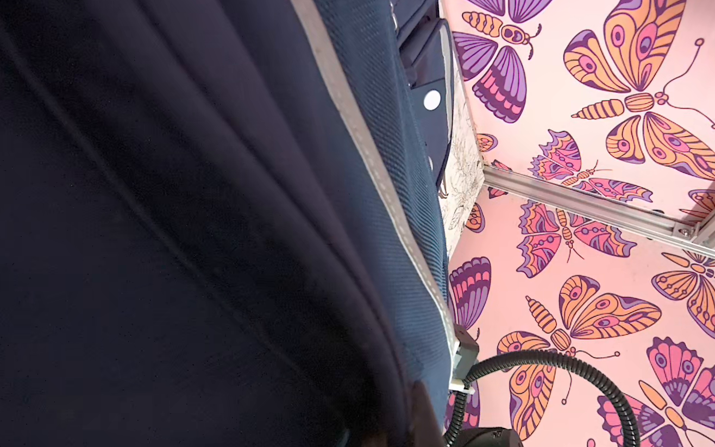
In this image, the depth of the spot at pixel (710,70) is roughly 354 mm.
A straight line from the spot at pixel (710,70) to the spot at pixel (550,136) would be 251 mm long.
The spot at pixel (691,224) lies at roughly 611 mm from the camera.
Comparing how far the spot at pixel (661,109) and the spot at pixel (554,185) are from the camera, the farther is the spot at pixel (554,185).
